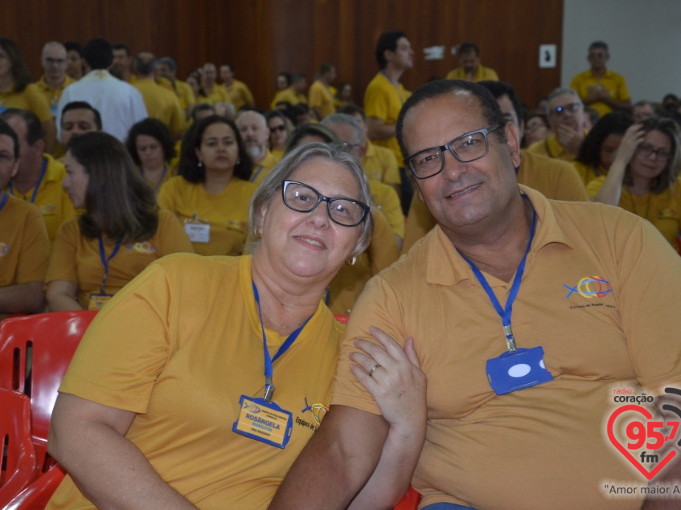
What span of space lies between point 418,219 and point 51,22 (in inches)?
354

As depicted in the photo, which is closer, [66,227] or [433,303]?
[433,303]

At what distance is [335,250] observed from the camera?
1.88 metres

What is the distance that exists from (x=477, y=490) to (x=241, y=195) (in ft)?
10.3

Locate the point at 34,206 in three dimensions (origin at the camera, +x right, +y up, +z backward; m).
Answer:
(-1.52, 0.24, -3.55)

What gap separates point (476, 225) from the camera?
1845 mm

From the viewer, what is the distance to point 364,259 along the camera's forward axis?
3.62 m

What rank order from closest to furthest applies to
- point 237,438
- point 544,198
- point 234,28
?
point 237,438 < point 544,198 < point 234,28

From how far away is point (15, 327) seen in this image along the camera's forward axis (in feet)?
7.89

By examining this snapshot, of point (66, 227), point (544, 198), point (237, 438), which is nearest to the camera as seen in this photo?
point (237, 438)

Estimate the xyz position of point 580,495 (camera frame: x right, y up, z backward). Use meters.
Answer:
(0.55, -0.55, -1.65)

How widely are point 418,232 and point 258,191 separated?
1.67 m

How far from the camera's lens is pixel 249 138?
19.2ft

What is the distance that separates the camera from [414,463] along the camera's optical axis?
1759 mm

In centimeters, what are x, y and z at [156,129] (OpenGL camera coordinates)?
(-140, 95, -546)

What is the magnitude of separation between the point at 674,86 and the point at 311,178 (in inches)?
552

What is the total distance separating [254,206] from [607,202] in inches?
105

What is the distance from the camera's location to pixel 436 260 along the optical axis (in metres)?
1.89

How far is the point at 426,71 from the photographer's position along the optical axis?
12612 mm

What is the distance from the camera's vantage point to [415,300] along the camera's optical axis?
6.07 feet

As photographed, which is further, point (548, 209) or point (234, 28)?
point (234, 28)

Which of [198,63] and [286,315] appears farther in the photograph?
[198,63]

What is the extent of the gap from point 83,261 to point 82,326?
1027mm
